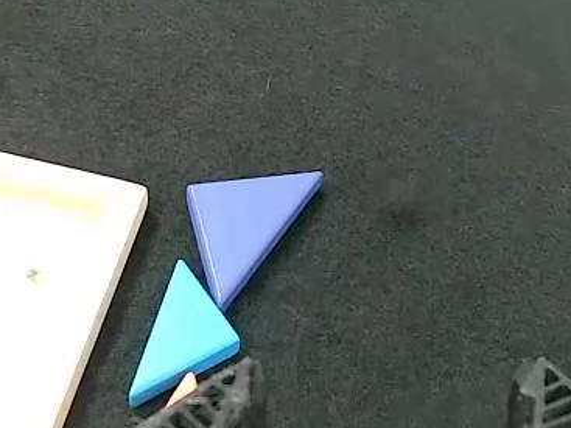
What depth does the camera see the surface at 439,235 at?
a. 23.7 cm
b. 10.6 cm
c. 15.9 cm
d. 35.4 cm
a
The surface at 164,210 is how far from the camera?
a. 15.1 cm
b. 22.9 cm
b
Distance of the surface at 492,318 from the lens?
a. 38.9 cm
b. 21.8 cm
b
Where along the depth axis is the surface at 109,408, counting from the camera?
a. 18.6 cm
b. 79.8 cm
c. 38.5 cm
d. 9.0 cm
a
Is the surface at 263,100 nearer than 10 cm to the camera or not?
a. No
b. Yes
a
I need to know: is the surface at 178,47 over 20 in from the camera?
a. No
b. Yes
a
